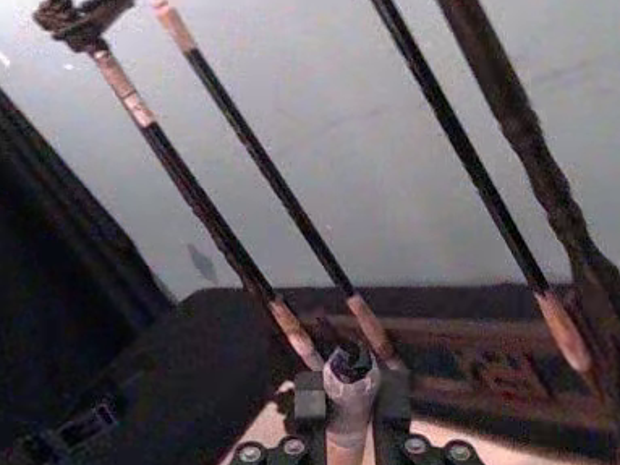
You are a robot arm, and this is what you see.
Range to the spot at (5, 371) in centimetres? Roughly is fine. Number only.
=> 98
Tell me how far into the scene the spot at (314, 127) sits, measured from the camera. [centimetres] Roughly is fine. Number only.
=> 57
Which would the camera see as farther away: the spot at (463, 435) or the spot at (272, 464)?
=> spot at (463, 435)
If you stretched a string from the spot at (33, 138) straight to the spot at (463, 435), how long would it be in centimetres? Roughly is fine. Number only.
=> 87
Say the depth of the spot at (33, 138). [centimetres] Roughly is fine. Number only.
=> 103
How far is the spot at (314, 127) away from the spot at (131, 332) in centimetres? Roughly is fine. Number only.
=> 67
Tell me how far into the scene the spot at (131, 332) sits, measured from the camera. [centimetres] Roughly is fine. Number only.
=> 110
